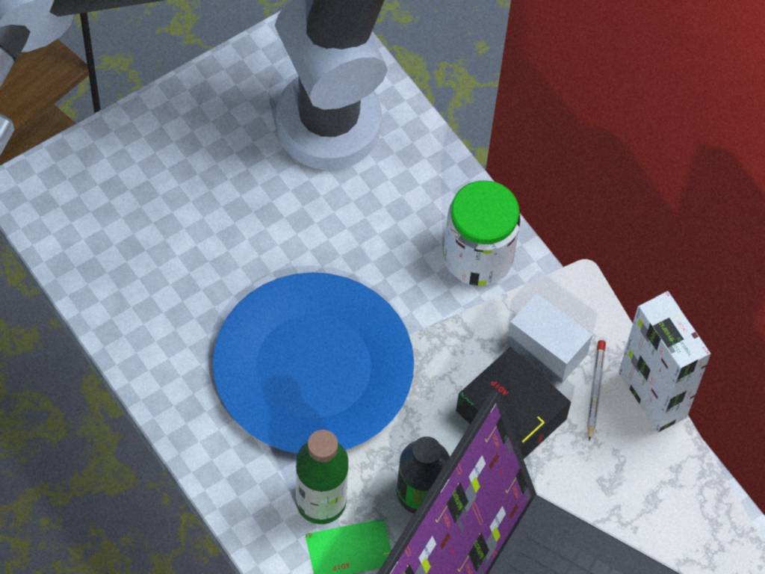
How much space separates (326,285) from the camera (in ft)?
8.489

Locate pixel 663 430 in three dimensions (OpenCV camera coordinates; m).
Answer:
(0.306, 0.156, 2.535)

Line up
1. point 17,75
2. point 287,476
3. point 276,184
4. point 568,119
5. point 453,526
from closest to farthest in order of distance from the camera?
point 453,526
point 287,476
point 276,184
point 568,119
point 17,75

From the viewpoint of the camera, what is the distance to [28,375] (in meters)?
3.551

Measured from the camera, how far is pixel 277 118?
2.662 meters

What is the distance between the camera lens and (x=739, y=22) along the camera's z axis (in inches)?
103.76

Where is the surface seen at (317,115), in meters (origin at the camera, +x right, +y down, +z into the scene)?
(-0.073, -0.193, 2.612)

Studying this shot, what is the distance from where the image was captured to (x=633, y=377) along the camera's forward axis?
8.296 feet

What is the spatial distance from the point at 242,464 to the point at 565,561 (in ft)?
1.187

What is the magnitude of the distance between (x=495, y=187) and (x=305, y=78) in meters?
0.239

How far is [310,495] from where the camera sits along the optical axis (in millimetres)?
2405

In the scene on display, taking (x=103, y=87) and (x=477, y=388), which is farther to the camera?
(x=103, y=87)

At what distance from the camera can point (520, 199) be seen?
3.498m

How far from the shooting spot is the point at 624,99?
300.3 cm

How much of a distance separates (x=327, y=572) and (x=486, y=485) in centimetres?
20.6

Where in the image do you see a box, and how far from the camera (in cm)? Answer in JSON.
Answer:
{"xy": [663, 361], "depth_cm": 242.1}

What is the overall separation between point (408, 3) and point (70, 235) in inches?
54.66

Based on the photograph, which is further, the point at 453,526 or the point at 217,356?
the point at 217,356
